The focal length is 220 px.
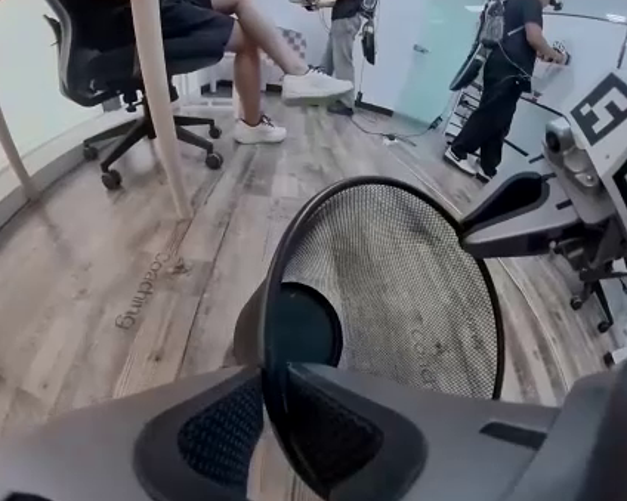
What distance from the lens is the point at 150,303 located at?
1.164ft

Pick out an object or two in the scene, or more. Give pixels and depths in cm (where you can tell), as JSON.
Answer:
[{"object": "mesh wall", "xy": [405, 285]}, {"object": "slim leg", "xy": [153, 71], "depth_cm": 27.9}]

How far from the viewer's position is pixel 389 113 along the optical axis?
113.27 inches

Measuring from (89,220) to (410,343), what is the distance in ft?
2.930

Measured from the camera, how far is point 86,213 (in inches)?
17.90

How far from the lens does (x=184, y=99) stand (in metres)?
1.312

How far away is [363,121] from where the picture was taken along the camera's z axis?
2.095m

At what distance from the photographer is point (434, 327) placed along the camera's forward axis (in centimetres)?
50.3

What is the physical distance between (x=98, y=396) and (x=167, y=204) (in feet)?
1.746

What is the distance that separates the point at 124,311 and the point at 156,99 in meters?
0.423

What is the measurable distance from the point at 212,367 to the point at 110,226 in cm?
48.2

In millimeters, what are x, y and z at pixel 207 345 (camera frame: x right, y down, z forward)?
(-180, 167, 341)

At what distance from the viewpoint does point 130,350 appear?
0.283m

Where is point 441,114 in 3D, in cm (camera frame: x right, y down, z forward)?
(188.1, -191.6, 281.0)

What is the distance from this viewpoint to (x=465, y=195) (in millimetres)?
1275

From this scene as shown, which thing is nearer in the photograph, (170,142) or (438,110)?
(170,142)

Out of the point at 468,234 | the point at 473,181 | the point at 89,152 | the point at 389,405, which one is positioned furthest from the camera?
the point at 473,181

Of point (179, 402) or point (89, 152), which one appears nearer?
point (179, 402)
